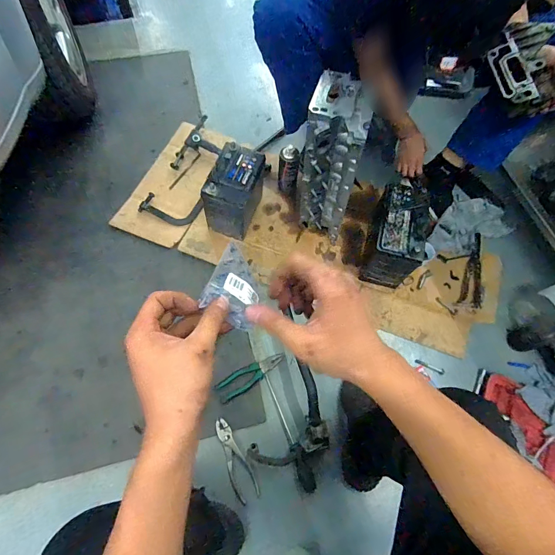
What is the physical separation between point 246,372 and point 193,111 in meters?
1.030

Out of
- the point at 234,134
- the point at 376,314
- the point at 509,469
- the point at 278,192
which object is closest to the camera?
the point at 509,469

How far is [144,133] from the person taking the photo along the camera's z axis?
125.6 centimetres

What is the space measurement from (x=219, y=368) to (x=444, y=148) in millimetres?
945

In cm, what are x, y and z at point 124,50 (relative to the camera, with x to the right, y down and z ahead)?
(-65.2, -97.0, 143.5)

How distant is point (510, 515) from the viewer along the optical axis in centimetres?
29.8

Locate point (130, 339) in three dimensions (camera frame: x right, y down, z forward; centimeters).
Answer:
(-13.5, 5.7, 31.0)

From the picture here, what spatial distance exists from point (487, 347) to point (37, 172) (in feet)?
4.815

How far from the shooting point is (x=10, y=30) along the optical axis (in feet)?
2.431

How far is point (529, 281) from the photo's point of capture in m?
1.020

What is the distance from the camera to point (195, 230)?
106.4cm

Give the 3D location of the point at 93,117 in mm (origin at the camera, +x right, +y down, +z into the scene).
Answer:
(-629, -549, 1150)

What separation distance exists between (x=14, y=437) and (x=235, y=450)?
1.877ft

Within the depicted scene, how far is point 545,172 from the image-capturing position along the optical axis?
1032 mm

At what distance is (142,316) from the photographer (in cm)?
32.4

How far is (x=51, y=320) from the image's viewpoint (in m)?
0.974

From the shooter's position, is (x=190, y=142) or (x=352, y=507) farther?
(x=190, y=142)

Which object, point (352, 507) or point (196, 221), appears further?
point (196, 221)

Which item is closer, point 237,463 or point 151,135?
point 237,463

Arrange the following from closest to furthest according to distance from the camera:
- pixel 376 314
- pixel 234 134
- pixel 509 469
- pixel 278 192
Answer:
pixel 509 469, pixel 376 314, pixel 278 192, pixel 234 134

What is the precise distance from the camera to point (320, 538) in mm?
782

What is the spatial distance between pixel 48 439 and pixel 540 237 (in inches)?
57.88

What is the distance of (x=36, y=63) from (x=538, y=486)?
1.205m
